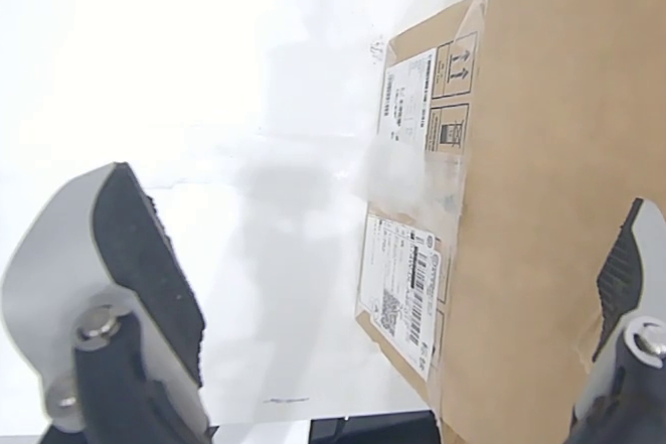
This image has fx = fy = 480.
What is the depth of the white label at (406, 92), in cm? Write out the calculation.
True size ≈ 6.0 cm
Opposite edges: (400, 141), (412, 57)
Size in pixels = √((412 − 400)² + (141 − 57)²) = 85 px
Distance from the camera = focal length × true size ÷ size in pixels = 480 × 6.0 ÷ 85 = 33.9 cm
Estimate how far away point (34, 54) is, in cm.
31.3
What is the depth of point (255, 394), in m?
0.388
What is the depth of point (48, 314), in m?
0.082
